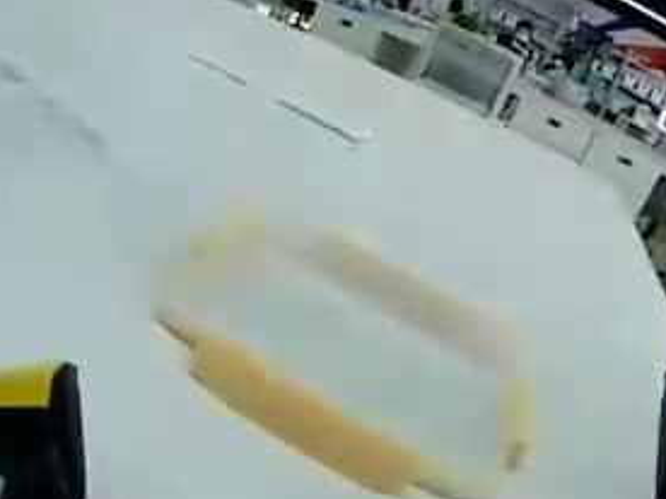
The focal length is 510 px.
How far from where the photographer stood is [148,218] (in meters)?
0.325

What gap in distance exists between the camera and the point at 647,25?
13.776ft

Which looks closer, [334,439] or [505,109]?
[334,439]

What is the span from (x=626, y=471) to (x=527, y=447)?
0.078 metres

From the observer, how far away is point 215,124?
0.505 meters

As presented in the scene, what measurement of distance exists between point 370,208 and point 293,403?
0.887ft

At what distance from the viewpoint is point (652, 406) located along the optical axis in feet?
1.106

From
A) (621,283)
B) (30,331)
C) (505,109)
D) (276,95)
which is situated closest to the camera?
(30,331)

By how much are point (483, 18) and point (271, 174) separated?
516.4 cm

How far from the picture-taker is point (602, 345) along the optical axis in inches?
15.71

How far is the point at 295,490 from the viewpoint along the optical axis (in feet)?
0.665

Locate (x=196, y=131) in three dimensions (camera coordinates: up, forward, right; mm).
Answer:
(111, 473, -133)

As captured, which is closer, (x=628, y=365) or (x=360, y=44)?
(x=628, y=365)

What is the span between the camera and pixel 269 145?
51.1cm

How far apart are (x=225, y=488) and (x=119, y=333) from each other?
9.3 centimetres

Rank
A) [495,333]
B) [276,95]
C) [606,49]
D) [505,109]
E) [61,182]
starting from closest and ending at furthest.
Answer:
[61,182]
[495,333]
[276,95]
[505,109]
[606,49]

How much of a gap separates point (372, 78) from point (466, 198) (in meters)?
0.533

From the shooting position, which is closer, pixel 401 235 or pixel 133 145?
pixel 133 145

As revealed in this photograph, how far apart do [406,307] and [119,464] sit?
0.225m

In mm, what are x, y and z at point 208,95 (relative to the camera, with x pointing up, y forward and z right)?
(178, 571, -149)

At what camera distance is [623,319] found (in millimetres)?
457

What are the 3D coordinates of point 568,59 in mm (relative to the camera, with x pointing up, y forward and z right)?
(1897, 4581, 2425)

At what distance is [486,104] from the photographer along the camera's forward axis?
2.223m
